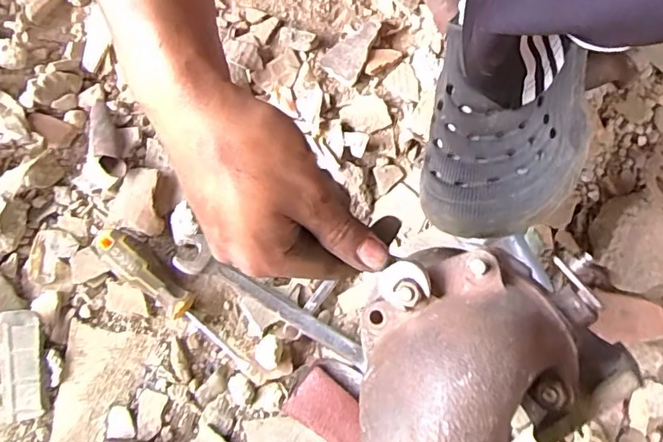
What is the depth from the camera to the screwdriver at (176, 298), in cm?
42.9
